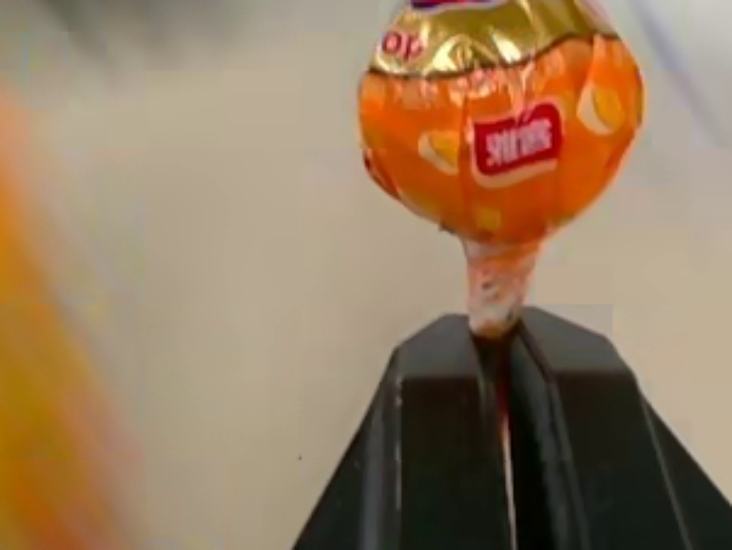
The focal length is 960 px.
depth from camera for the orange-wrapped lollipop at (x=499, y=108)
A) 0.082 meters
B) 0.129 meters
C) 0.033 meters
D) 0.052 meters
A)
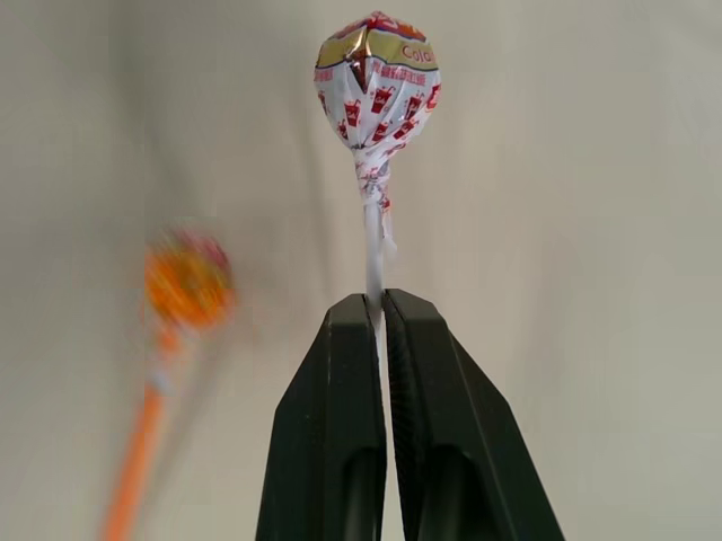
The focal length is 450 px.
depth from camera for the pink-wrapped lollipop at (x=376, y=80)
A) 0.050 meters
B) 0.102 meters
B)
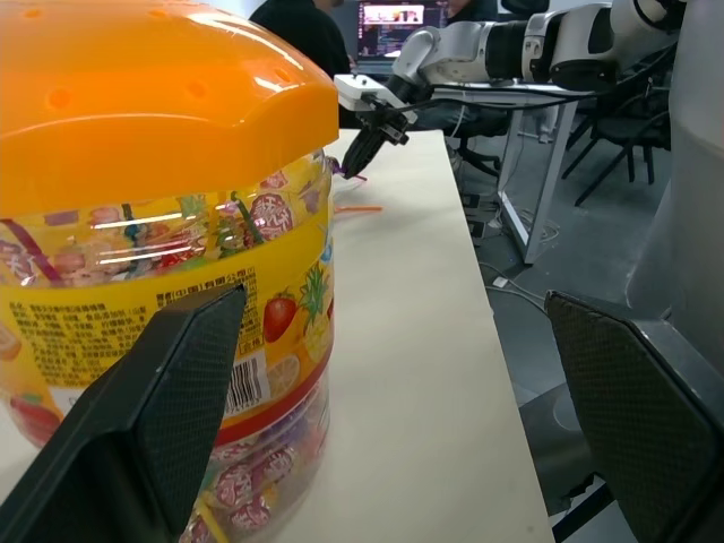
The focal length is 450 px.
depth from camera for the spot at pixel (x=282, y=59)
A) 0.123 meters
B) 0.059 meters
A)
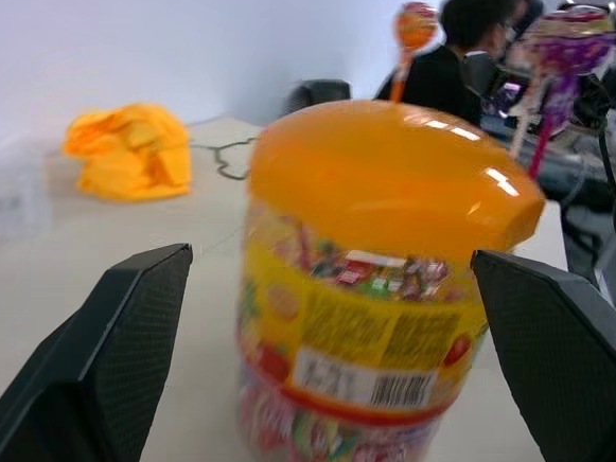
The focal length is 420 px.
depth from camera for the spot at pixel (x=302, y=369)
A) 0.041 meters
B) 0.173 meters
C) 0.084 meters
B)
